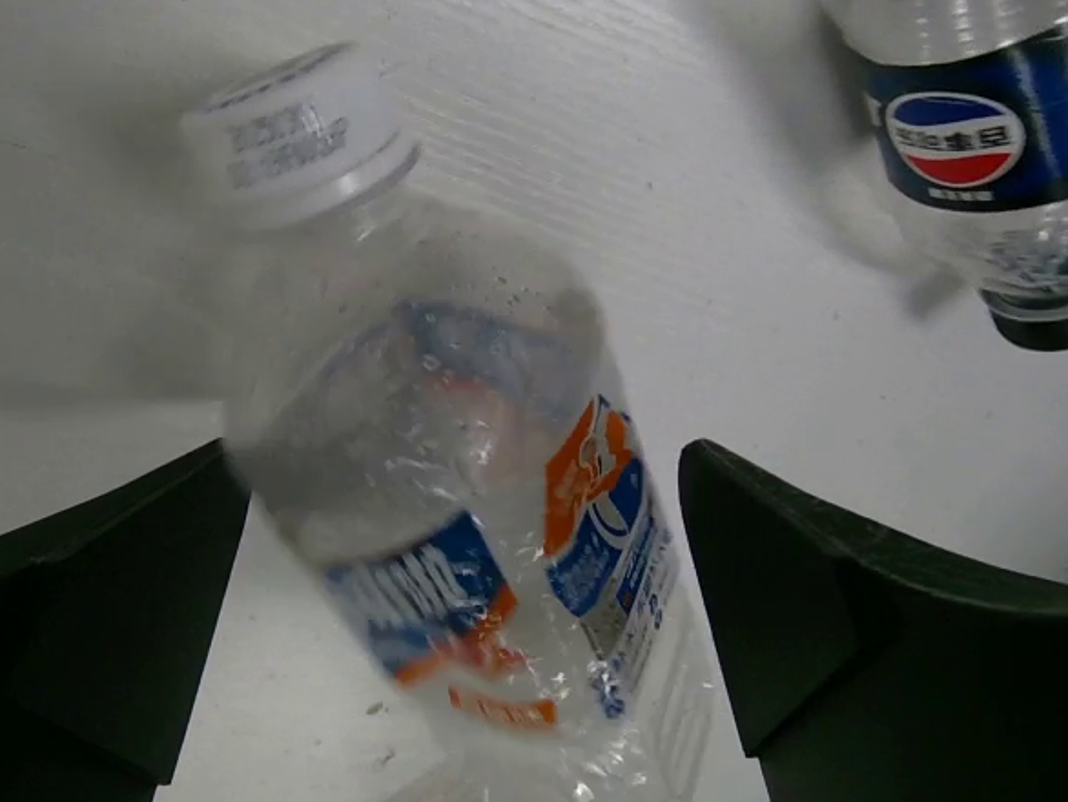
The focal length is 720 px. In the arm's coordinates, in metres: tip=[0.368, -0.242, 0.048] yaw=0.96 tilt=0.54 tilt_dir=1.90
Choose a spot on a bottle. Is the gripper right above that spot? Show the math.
Bottle: pixel (431, 429)
Spot straight below the gripper: (462, 452)
Gap right in the image: about -0.012 m
Gap up in the image: about 0.021 m
Image right, in the arm's axes = (cos(yaw), sin(yaw)) = (cos(0.96), sin(0.96)) = (0.574, 0.819)
Image up, in the arm's axes = (-sin(yaw), cos(yaw)) = (-0.819, 0.574)
Move = gap right * image right + gap up * image up = -0.012 * (0.574, 0.819) + 0.021 * (-0.819, 0.574) = (-0.024, 0.002) m
Goal = tip + move = (0.368, -0.242) + (-0.024, 0.002) = (0.344, -0.240) m
Distance to move = sqrt((-0.024)^2 + 0.002^2) = 0.024 m
Lined up (within 0.02 m)? 0.024 >= 0.02, so no
